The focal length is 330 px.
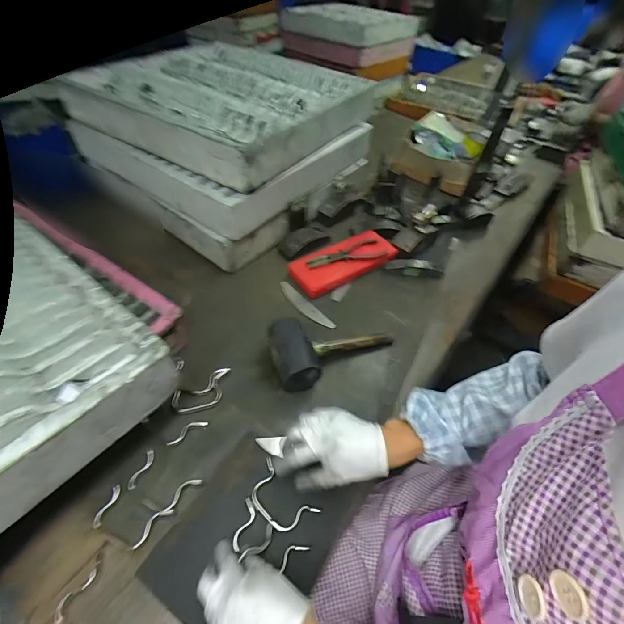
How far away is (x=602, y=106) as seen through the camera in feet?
5.162

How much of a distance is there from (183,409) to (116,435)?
0.128 m

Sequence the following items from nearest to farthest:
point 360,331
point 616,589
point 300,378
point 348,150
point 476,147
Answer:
point 616,589 < point 300,378 < point 360,331 < point 348,150 < point 476,147

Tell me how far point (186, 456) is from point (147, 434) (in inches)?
2.61

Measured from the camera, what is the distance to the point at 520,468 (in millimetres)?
239

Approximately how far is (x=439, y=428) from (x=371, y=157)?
0.872 meters

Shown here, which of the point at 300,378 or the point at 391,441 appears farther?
the point at 300,378

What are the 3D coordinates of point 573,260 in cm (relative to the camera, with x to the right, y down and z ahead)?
(82.9, -16.4, 104.3)

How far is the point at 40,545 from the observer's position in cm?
39.9

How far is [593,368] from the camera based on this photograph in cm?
24.4

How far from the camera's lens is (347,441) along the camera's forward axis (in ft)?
1.299

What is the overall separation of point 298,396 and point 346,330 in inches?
6.99

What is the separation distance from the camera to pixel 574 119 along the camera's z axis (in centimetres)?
162.1

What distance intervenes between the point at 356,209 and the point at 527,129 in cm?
130.7

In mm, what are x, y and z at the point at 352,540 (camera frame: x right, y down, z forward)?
(58, 326, 469)

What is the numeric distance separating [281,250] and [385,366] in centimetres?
35.2

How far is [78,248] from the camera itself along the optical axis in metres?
0.601

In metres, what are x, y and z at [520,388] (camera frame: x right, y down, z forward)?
(0.256, 0.093, 0.403)

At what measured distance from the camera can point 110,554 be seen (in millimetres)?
395

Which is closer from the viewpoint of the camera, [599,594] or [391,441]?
[599,594]

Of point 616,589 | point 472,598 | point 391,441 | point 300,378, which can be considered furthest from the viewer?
point 300,378

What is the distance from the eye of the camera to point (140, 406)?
0.386 m

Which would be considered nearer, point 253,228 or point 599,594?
point 599,594
